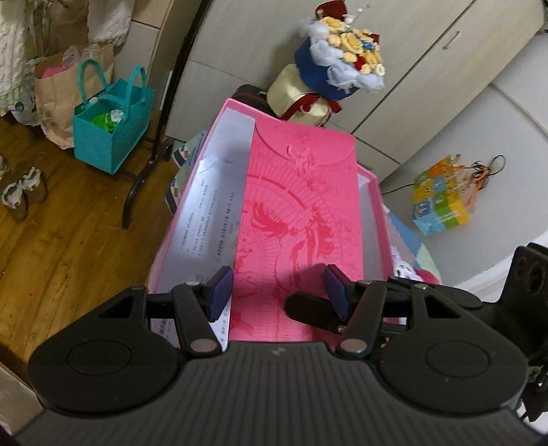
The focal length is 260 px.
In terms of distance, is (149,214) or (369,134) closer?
(149,214)

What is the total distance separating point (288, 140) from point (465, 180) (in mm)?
863

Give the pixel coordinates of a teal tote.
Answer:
(110,127)

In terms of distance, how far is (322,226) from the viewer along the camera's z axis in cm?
17.1

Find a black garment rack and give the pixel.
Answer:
(164,114)

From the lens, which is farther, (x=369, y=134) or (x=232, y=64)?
(x=369, y=134)

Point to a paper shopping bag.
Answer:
(58,100)

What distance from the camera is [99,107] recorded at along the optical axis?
2.163 ft

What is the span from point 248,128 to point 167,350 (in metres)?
0.247

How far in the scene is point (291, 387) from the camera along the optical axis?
4.7cm

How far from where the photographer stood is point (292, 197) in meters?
0.175

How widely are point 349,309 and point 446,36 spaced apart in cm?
101.2

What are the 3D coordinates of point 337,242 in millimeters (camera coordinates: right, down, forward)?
(41, 21, 169)

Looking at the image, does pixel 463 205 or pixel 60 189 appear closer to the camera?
pixel 463 205

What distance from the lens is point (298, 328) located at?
147 mm

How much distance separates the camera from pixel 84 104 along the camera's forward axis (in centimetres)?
62.2

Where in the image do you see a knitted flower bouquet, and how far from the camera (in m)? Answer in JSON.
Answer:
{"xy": [343, 58], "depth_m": 0.508}

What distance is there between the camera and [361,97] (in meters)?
0.865

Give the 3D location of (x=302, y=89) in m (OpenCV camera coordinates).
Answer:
(0.072, -0.337, 0.651)

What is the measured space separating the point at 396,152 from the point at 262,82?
0.683 m

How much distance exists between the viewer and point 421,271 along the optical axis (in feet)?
1.393
